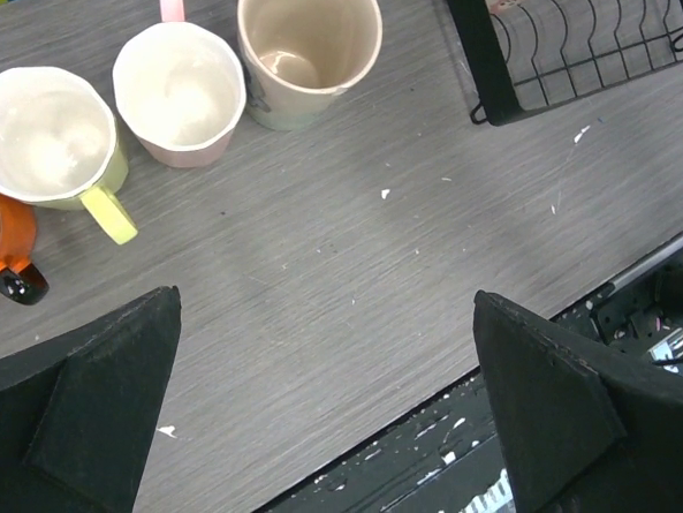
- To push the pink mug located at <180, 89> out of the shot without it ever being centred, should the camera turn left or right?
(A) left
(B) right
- B
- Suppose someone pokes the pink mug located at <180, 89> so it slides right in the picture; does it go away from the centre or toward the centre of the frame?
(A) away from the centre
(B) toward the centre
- B
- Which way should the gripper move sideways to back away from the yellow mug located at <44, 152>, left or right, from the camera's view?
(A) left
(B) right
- B
